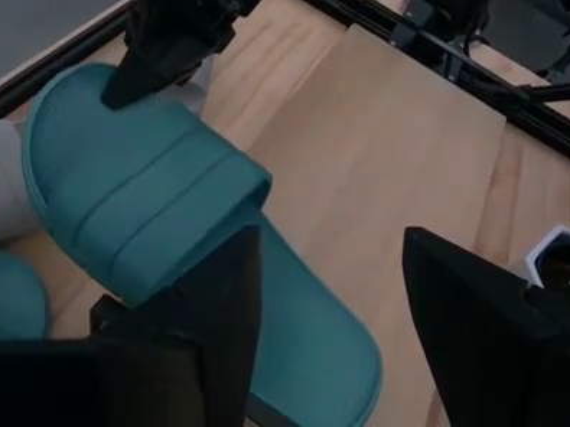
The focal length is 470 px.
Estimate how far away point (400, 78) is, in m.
0.488
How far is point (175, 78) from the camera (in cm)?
30.7
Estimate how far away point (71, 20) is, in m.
1.788
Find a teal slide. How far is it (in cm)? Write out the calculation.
Pixel: (145, 188)
Edges: (32, 110), (380, 378)
Size in the image = sqrt((380 - 32)**2 + (378 - 110)**2) = 439 px
Physical size ~ 25.0 cm
Distance = focal length * physical size / size in the image = 470 * 25.0 / 439 = 26.8 cm
